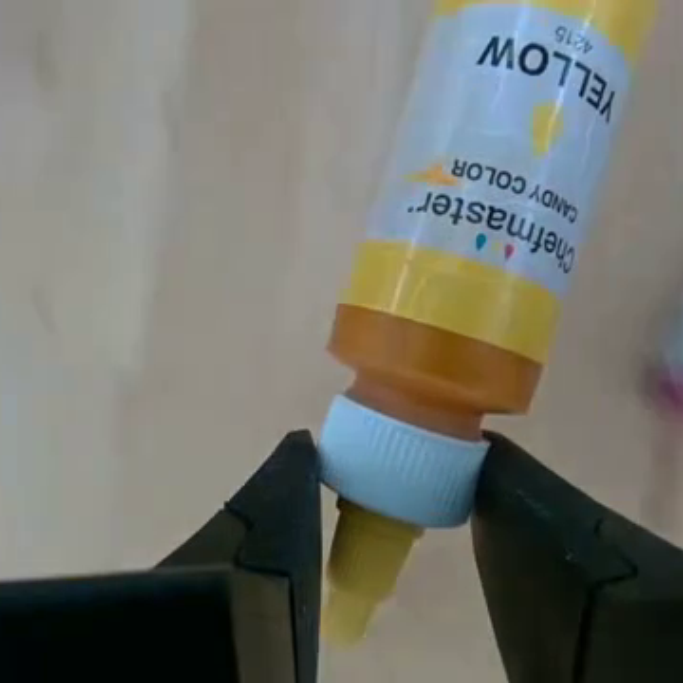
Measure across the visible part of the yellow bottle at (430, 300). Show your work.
True size ~ 3.2 cm
Opposite edges: (354, 276), (551, 339)
Size in the image = sqrt((551 - 354)**2 + (339 - 276)**2) = 207 px
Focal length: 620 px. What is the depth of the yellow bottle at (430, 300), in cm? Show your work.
Depth = focal length * true size / size in the image = 620 * 3.2 / 207 = 9.6 cm
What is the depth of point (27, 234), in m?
0.219
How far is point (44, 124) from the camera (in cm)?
21.7
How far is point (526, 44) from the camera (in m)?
0.088
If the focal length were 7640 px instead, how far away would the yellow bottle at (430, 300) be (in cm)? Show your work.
Depth = focal length * true size / size in the image = 7640 * 3.2 / 207 = 118.1 cm
